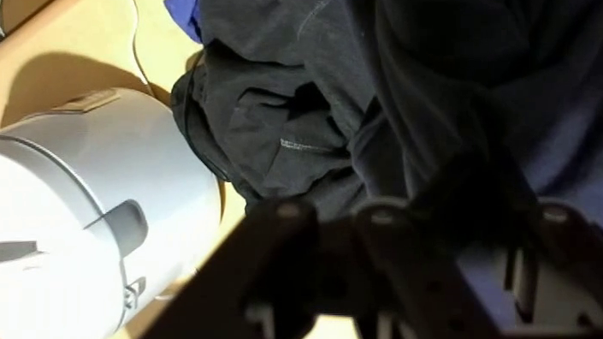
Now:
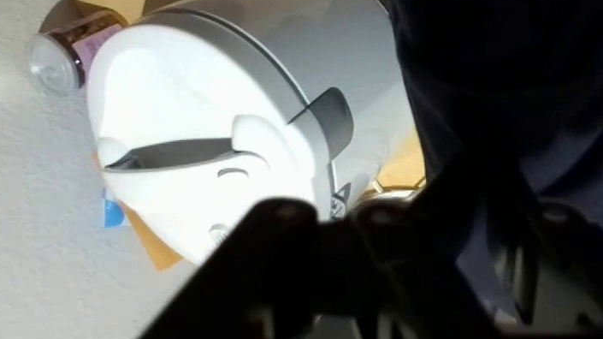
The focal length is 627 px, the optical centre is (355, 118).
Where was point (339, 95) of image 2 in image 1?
[134, 206]
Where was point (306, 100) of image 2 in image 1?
[102, 210]
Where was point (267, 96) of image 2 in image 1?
[67, 207]
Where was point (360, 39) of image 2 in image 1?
[162, 160]
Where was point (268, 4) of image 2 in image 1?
[84, 132]
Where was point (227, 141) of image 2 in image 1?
[34, 243]
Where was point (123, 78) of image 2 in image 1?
out of view
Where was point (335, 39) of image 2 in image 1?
[139, 159]
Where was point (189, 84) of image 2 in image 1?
[5, 197]
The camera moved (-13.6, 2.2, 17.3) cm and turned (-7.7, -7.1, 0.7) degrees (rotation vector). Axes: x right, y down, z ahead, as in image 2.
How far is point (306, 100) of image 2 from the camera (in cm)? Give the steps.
Match in image 1: (102, 210)
Lens distortion: small
Corrected for the turn = (102, 210) rotated by (7.7, 7.1, -0.7) degrees = (191, 125)
Disparity in x = 191 − 306 = -115 px
Pixels from centre = 191 − 355 = -164 px
Depth = (focal length × move right − pixels from centre × move ahead) ÷ disparity = (627 × (-13.6) − (-164) × 17.3) ÷ (-115) = (-8527.2 − (-2837.2)) ÷ (-115) = -5690 ÷ (-115) = 49.5 cm
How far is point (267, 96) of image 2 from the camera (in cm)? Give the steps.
Match in image 1: (67, 207)
Lens distortion: small
Corrected for the turn = (67, 207) rotated by (7.7, 7.1, -0.7) degrees = (159, 123)
Disparity in x = 159 − 267 = -108 px
Pixels from centre = 159 − 355 = -196 px
Depth = (focal length × move right − pixels from centre × move ahead) ÷ disparity = (627 × (-13.6) − (-196) × 17.3) ÷ (-108) = (-8527.2 − (-3390.8)) ÷ (-108) = -5136.4 ÷ (-108) = 47.6 cm
